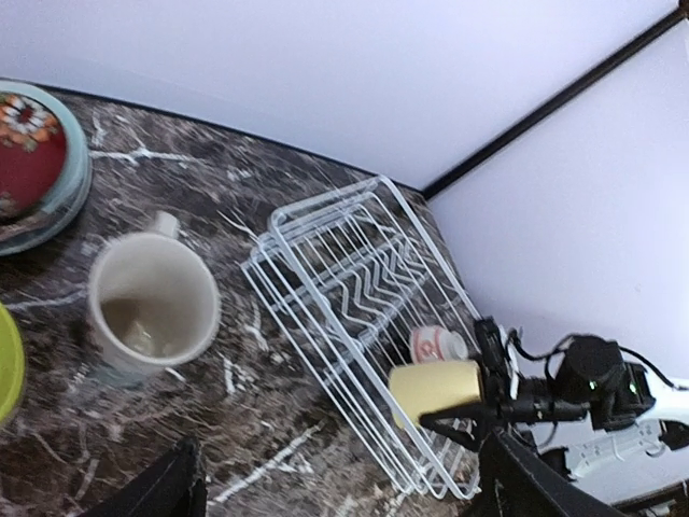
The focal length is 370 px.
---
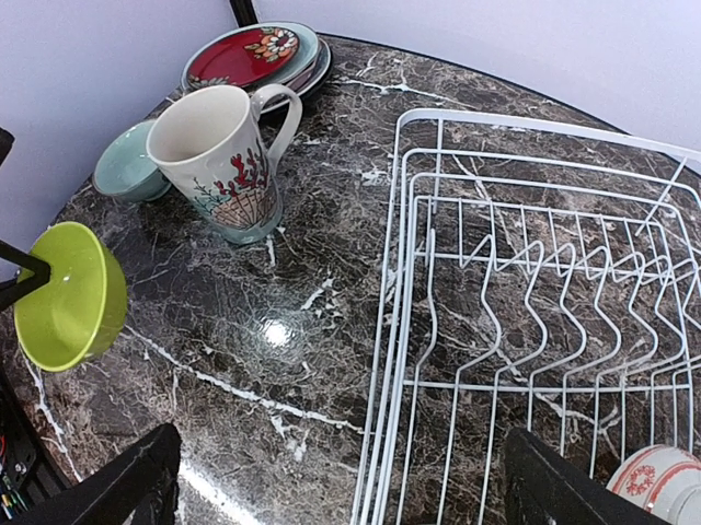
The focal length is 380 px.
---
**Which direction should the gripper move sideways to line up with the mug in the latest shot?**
left

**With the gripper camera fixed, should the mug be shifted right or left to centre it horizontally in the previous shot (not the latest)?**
right

